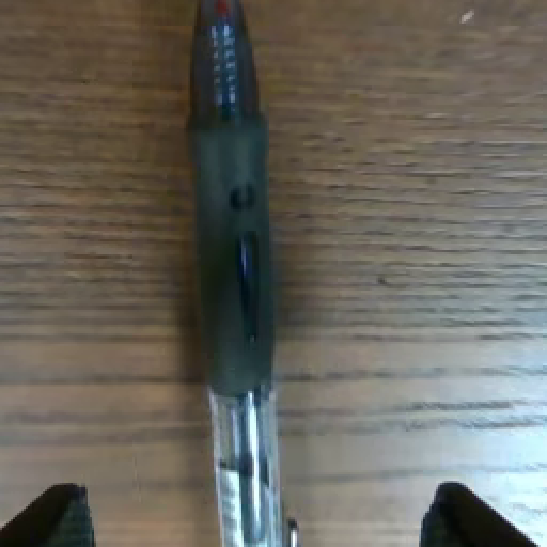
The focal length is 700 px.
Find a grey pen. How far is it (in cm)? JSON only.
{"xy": [229, 142], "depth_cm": 9.5}
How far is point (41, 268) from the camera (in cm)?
10.5
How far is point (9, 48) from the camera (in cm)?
9.3
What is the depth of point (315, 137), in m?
0.101
